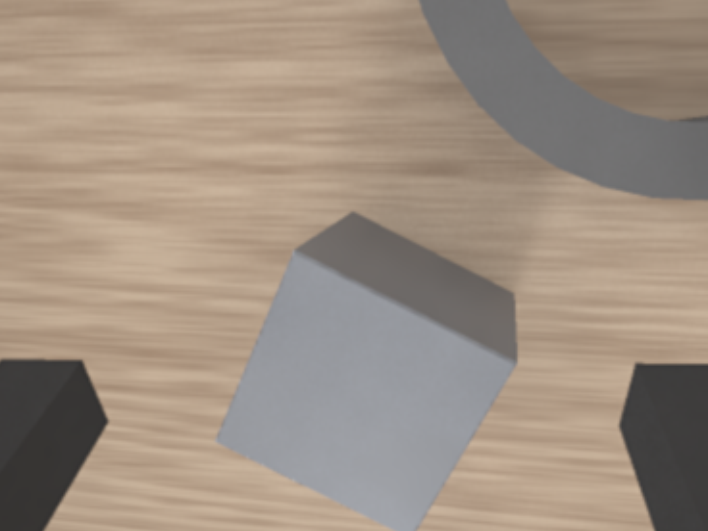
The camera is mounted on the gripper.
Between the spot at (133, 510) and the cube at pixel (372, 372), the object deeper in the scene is the spot at (133, 510).
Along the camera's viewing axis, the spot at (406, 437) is 10.5 centimeters out.
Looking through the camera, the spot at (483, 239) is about 13.5 centimeters away.
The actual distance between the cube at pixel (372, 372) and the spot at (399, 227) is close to 4.5 centimeters.
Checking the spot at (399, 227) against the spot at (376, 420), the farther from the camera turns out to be the spot at (399, 227).
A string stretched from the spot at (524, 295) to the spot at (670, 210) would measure 3.6 centimeters.
